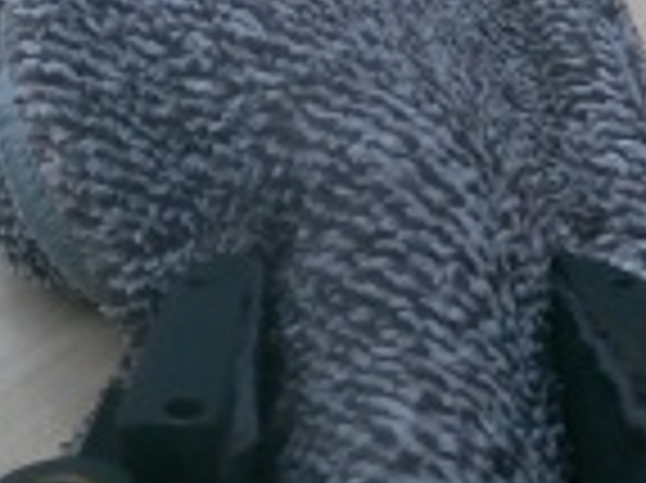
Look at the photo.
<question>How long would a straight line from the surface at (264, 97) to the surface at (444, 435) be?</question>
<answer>Close to 4.0 cm.</answer>
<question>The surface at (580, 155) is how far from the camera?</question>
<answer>It's roughly 10.4 cm from the lens.</answer>
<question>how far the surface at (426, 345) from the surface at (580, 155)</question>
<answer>I'd say 3.2 cm.</answer>
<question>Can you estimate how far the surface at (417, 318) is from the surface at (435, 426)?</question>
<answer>My estimate is 1.0 cm.</answer>
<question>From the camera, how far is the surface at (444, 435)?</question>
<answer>Estimated at 7.9 cm.</answer>
